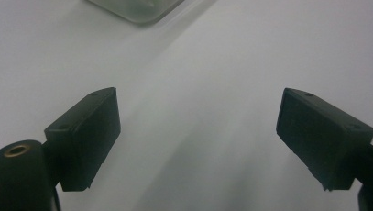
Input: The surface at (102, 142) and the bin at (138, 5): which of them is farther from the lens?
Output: The bin at (138, 5)
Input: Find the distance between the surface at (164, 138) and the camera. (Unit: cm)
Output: ~13.7 cm
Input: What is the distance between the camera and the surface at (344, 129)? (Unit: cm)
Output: ~6.7 cm
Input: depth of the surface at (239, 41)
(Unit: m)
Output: ~0.180 m
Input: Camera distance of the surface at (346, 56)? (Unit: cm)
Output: ~15.9 cm
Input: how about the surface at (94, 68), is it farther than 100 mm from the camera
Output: Yes
